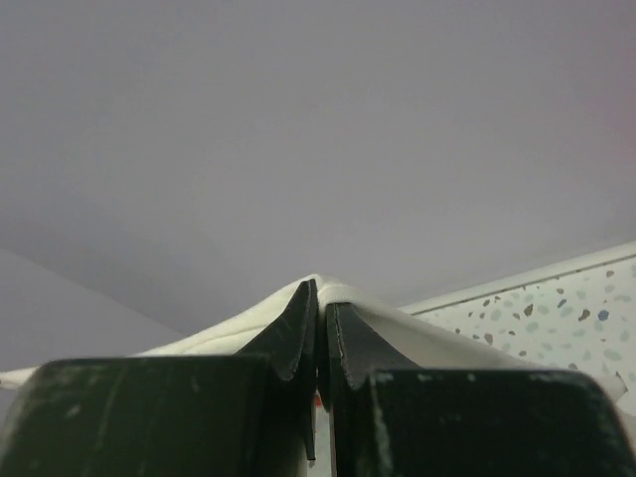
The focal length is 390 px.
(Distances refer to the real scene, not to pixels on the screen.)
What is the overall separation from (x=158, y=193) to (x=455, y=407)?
0.61 meters

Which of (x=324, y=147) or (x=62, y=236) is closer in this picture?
(x=324, y=147)

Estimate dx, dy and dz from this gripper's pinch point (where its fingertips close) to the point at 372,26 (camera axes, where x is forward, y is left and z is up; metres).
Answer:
(0.212, -0.044, 0.221)

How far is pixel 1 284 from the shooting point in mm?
734

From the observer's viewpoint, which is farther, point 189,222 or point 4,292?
point 4,292

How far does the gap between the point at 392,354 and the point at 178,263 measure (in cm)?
70.7

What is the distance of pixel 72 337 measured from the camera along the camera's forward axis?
0.80 meters

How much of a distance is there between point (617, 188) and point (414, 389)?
0.59 m

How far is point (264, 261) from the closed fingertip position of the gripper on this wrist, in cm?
55.5

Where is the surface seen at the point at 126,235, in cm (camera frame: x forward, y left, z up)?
(66.6, 34.1, 1.7)

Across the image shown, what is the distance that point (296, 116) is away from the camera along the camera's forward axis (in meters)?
0.45

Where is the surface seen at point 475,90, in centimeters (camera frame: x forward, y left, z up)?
(40.3, -15.5, 16.0)

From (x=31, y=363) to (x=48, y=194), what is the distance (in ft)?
1.18

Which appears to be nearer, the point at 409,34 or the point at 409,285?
the point at 409,34

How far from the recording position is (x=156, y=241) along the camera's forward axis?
0.68 metres

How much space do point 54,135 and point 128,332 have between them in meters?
0.54

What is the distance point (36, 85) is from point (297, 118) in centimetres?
29.8

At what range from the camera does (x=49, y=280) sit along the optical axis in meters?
0.80

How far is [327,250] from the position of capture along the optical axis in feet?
2.13

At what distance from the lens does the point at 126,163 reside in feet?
1.74

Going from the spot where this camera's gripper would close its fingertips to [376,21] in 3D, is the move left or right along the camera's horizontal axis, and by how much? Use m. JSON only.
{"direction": "right", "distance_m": 0.048}

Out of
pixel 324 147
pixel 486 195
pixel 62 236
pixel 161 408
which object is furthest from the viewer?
pixel 62 236

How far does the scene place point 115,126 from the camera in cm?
47.8

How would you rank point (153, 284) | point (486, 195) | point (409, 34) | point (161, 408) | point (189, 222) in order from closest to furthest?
point (161, 408), point (409, 34), point (486, 195), point (189, 222), point (153, 284)

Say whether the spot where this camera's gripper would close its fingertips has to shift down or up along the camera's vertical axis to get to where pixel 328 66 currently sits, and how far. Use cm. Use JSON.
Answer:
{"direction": "up", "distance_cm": 20.0}

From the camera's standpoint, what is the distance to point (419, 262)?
2.142ft

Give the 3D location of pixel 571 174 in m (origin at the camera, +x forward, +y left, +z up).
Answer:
(0.477, -0.303, 0.087)
